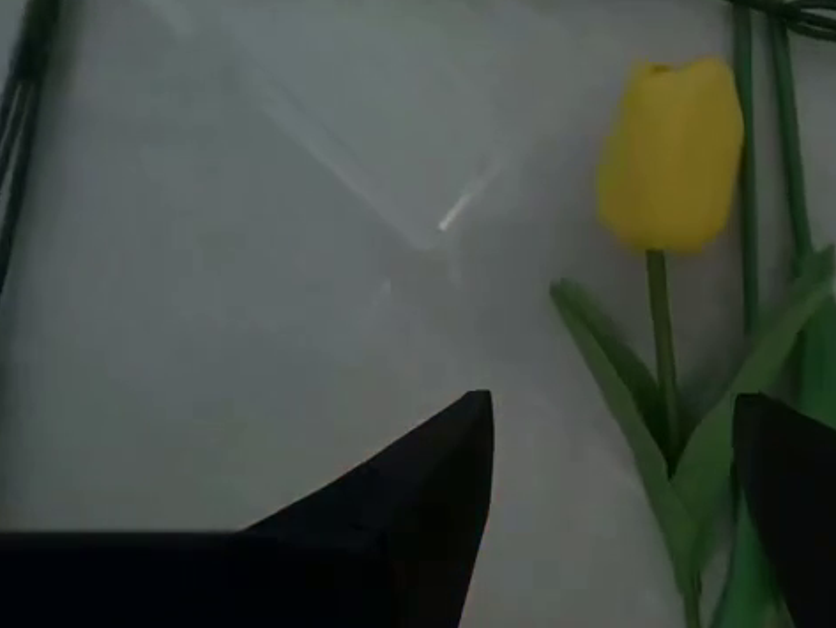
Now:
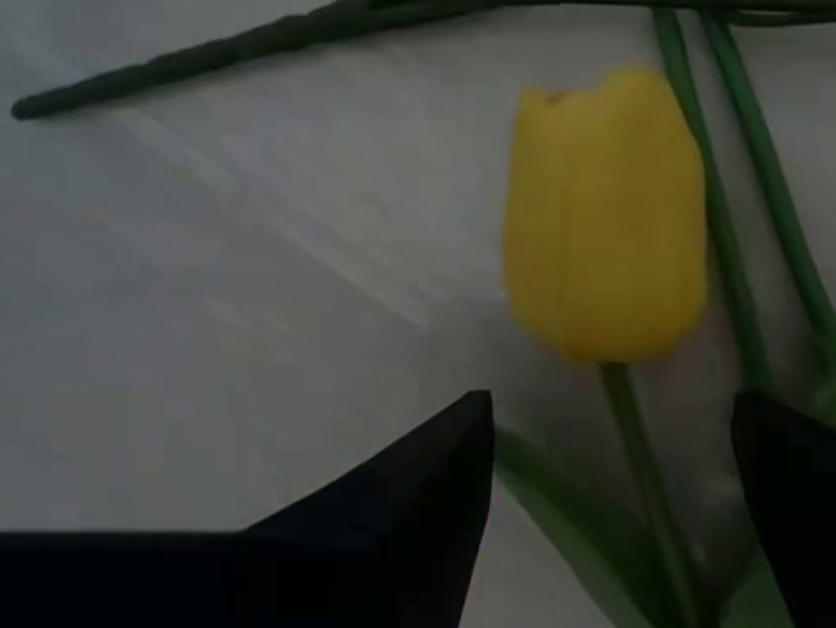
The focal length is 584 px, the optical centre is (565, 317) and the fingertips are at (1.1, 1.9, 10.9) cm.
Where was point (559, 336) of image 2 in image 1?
[621, 229]
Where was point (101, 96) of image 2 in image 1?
out of view
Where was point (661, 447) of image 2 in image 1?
[680, 316]
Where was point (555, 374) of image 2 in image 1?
[610, 256]
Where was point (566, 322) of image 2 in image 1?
[629, 223]
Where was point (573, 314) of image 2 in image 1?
[636, 219]
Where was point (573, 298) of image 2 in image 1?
[638, 209]
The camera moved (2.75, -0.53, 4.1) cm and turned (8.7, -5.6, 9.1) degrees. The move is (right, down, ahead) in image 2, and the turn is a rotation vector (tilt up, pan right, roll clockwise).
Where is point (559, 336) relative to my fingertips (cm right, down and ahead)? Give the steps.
In image 1: (621, 229)
Lens distortion: small
Without the rotation = (621, 229) rotated by (-8.7, 5.6, -9.1) degrees = (670, 305)
Disparity in x = 670 - 559 = 111 px
Pixels from centre = 670 - 565 = 105 px
Depth = (focal length * move right - pixels from centre * move ahead) / disparity = (584 * 2.75 - 105 * 4.1) / 111 = (1606 - 430.5) / 111 = 1175.5 / 111 = 10.6 cm
Right of the camera = (x - centre x) * depth / focal length = (559 - 565) * 10.6 / 584 = -0.1 cm
Down from the camera = (y - centre y) * depth / focal length = (336 - 317) * 10.6 / 584 = 0.3 cm
Offset = (right, down, depth) - fingertips = (-0.1, 0.3, 10.6) - (1.1, 1.9, 10.9) = (-1.2, -1.6, -0.3) cm
Between the fingers? maybe
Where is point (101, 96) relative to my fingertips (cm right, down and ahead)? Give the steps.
In image 1: out of view, so can't triangulate
Depth by eye ≈ 12.2 cm
Right of the camera = (x - centre x) * depth / focal length = (101 - 565) * 12.2 / 584 = -9.7 cm
Down from the camera = (y - centre y) * depth / focal length = (96 - 317) * 12.2 / 584 = -4.6 cm
Offset = (right, down, depth) - fingertips = (-9.7, -4.6, 12.2) - (1.1, 1.9, 10.9) = (-10.8, -6.5, 1.3) cm
Between the fingers? no
